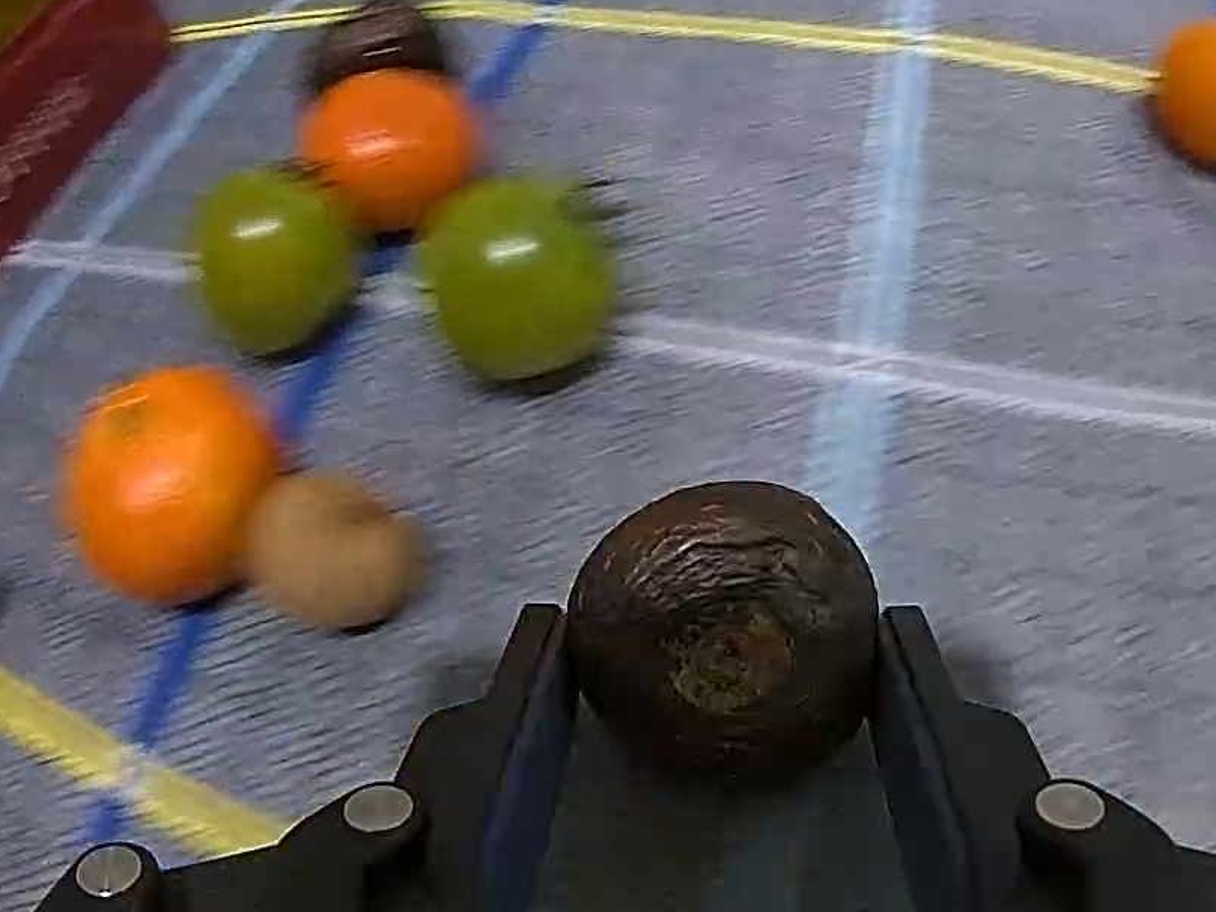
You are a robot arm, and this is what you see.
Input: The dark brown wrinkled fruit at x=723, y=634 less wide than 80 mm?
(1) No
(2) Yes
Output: 2
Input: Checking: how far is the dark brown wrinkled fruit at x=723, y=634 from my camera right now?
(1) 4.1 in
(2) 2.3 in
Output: 1
